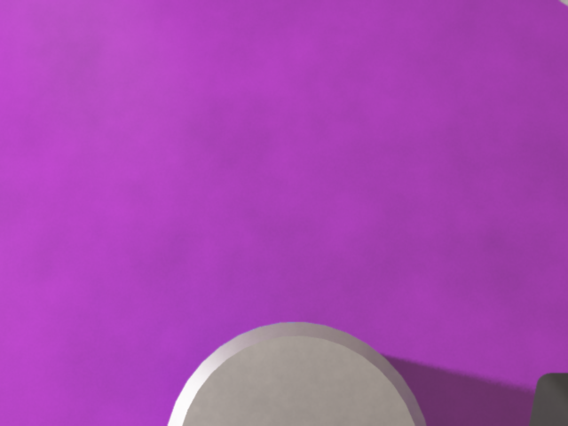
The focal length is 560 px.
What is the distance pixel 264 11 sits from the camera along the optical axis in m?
0.306

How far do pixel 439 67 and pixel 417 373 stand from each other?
159 mm

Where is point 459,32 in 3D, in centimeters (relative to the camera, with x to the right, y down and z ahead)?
(9.5, -9.8, 30.7)

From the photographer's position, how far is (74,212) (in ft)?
0.899

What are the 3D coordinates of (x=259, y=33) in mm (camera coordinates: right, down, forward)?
(-13, -98, 302)

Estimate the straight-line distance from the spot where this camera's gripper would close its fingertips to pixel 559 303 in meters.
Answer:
0.225

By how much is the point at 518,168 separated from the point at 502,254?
0.151 feet

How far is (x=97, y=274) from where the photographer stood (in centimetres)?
26.7

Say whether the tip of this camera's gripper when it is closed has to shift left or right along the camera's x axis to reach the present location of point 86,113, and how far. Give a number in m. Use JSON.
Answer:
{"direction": "left", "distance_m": 0.098}

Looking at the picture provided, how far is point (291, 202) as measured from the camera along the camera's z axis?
0.280 m

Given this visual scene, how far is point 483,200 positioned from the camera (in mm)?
285

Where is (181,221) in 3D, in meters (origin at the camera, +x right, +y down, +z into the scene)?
(-0.051, 0.004, 0.275)

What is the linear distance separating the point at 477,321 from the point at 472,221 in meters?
0.049

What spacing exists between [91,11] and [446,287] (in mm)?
238

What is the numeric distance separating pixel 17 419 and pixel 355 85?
0.767 ft

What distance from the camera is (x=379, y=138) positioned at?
0.291 m

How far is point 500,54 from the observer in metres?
0.305

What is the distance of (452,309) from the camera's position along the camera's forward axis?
0.271 m

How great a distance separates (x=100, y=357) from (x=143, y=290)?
0.036m

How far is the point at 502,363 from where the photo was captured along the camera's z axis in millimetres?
266
